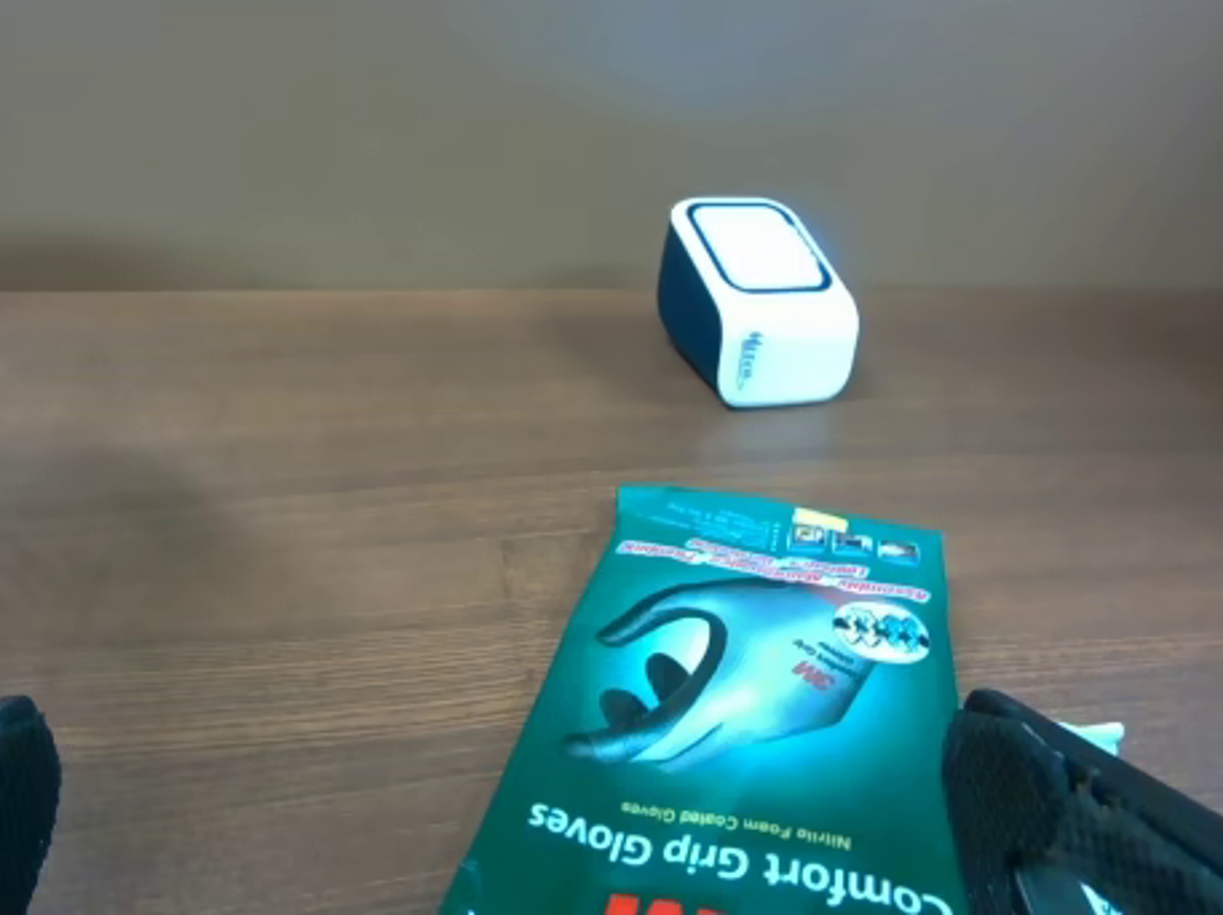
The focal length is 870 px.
Q1. Image-space vertical direction needed to move the white barcode scanner onto the green glove pack: up or down?
A1. down

Q2. Look at the white barcode scanner. Is the green glove pack farther from the camera than that, or closer?
A2. closer

Q3. I need to know whether the white barcode scanner is too wide for fingers that open to 7.4 centimetres. Is it? Write 1 for yes and 0 for no.
A3. 1

